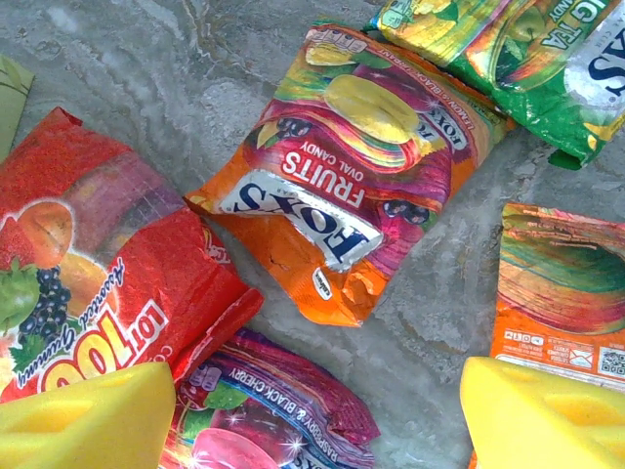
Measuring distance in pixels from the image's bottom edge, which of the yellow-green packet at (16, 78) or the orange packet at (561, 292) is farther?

the yellow-green packet

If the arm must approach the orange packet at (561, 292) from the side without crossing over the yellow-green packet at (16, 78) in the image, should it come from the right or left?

right

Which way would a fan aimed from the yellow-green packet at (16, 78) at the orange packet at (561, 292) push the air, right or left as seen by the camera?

right

